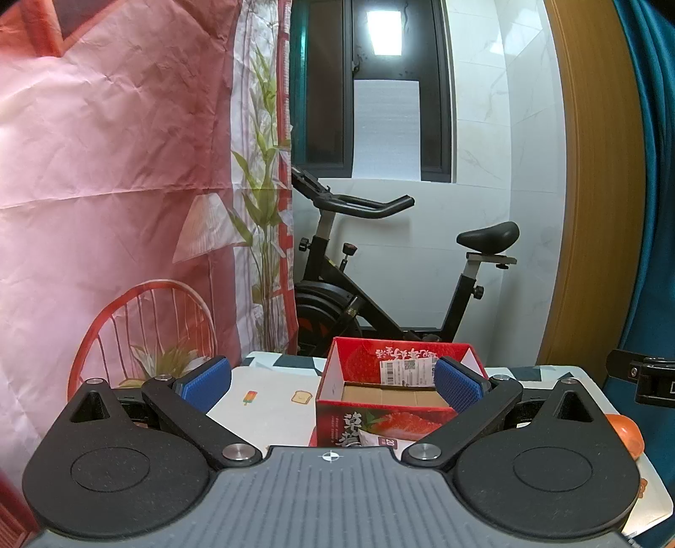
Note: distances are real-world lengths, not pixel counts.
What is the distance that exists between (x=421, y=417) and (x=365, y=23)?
5.964 feet

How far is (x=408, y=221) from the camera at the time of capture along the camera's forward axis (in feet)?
4.575

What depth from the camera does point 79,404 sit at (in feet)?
0.222

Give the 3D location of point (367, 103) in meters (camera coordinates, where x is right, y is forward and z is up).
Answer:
(0.184, 1.410, 0.913)

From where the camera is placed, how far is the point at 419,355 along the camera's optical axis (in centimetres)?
66.4

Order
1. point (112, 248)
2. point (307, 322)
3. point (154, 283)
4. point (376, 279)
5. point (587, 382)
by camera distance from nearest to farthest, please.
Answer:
point (112, 248) < point (154, 283) < point (587, 382) < point (307, 322) < point (376, 279)

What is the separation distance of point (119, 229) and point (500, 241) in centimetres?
108.7

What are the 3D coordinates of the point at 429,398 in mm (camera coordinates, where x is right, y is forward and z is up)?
(223, 656, -259)

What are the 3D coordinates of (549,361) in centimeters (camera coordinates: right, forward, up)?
(70.5, 81.4, -25.0)

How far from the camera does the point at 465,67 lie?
1.116 meters

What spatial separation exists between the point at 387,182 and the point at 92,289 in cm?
127.5

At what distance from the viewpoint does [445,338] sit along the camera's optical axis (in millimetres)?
1201

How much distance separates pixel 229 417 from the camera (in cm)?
59.5

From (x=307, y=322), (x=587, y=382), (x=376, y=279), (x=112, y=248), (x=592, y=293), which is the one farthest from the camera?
(x=376, y=279)

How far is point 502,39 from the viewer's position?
100.3 cm

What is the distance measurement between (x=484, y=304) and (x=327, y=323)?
78.6 centimetres

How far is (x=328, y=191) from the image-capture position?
1187 mm

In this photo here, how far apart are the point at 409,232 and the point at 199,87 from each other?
1.110 m

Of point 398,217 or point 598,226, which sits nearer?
point 598,226

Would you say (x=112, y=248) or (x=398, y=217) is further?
(x=398, y=217)

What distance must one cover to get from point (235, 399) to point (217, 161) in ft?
1.720

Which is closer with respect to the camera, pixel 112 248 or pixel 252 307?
pixel 112 248

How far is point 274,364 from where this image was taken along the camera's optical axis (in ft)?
2.662
